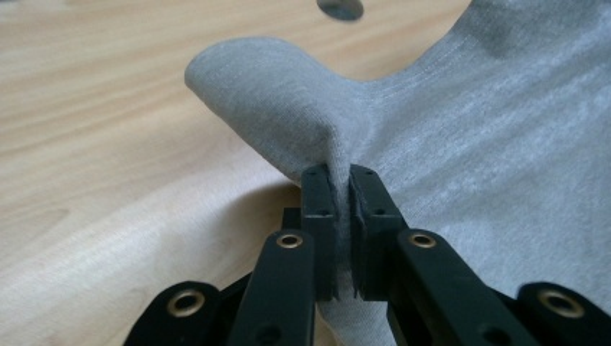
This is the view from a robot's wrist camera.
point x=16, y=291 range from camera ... 15.7 cm
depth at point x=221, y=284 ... 17.9 cm
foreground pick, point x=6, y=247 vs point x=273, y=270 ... point x=273, y=270
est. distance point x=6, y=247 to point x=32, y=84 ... 10.9 cm
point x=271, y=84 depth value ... 9.4 cm
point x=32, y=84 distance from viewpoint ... 20.6 cm
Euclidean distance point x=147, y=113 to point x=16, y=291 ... 12.2 cm
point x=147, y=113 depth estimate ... 21.5 cm
